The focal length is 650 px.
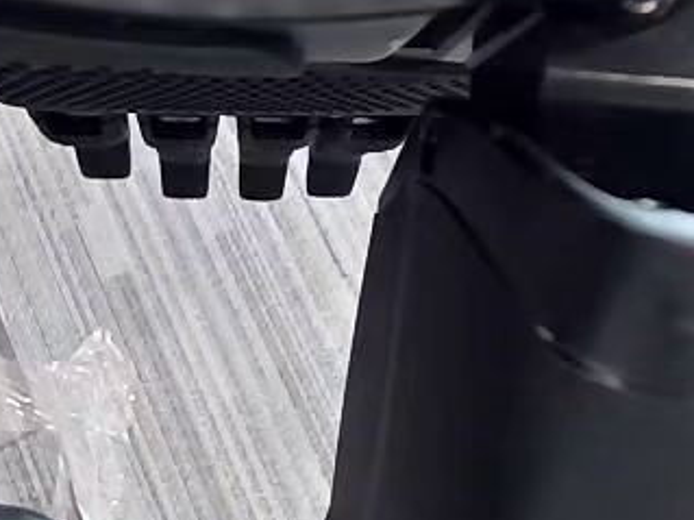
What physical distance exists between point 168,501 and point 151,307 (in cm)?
17.2

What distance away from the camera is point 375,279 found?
76mm

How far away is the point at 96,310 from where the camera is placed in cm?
56.7

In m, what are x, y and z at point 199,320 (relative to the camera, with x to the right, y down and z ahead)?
(-0.141, 0.059, 0.610)

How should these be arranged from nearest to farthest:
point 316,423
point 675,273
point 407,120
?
point 675,273, point 407,120, point 316,423

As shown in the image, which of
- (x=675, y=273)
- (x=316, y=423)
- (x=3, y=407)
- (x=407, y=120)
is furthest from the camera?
(x=316, y=423)

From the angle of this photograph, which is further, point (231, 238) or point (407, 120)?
point (231, 238)

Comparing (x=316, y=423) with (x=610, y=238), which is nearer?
(x=610, y=238)

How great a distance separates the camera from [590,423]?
0.05 m

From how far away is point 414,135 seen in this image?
0.07m

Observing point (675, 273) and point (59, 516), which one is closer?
point (675, 273)

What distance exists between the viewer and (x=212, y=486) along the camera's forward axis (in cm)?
59.4

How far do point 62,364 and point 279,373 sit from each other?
205mm

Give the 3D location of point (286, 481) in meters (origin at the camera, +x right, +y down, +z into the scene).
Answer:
(-0.060, 0.209, 0.625)

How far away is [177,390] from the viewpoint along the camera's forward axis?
1.941 feet

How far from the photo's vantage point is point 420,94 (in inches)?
2.71

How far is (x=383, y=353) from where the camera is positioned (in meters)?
0.07

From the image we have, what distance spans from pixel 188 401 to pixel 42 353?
139 millimetres

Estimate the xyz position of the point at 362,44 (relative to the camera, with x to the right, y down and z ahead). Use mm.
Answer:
(1, -19, 58)

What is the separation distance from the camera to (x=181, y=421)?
0.59 metres

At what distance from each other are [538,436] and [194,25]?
0.137ft

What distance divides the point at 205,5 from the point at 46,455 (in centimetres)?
57.3

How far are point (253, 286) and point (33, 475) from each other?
0.26 meters
